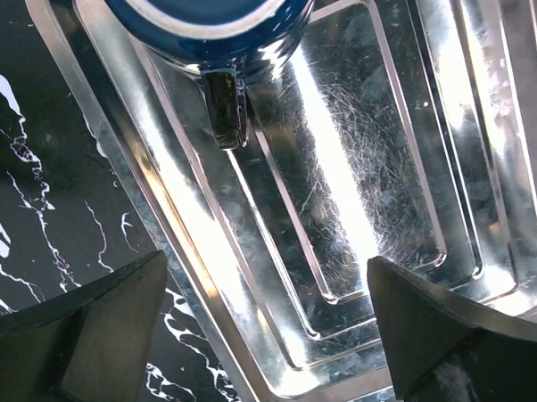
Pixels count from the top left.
The handle within 3.6 inches of the fingers' ends? Format: JSON -> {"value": true}
Sideways move to line up with the dark blue mug, please. Answer in inches. Format: JSON Count right as positive. -> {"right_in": -0.6}
The dark blue mug — depth? Answer in inches. Format: JSON -> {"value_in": 4.6}
